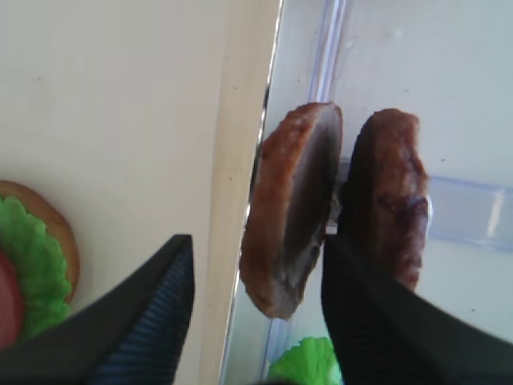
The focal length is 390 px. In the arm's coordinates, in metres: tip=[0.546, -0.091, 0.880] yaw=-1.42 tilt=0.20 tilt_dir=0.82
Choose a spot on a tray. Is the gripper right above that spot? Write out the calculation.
Tray: at (469, 210)
Going straight down, the gripper lands at: (258, 257)
Error right in the image: about 0.099 m
Error up in the image: about -0.008 m, ignoring height (the point only appears above the landing spot because of the viewpoint)
Image right, in the arm's axes = (cos(yaw), sin(yaw)) = (cos(-1.42), sin(-1.42)) = (0.150, -0.989)
Image up, in the arm's axes = (-sin(yaw), cos(yaw)) = (0.989, 0.150)
Move = error right * image right + error up * image up = 0.099 * (0.150, -0.989) + (-0.008) * (0.989, 0.150) = (0.007, -0.099) m
Goal = tip + move = (0.546, -0.091) + (0.007, -0.099) = (0.553, -0.190) m
Length of the move = sqrt(0.007^2 + (-0.099)^2) = 0.099 m
Lined up (within 0.02 m)? 0.099 >= 0.02, so no
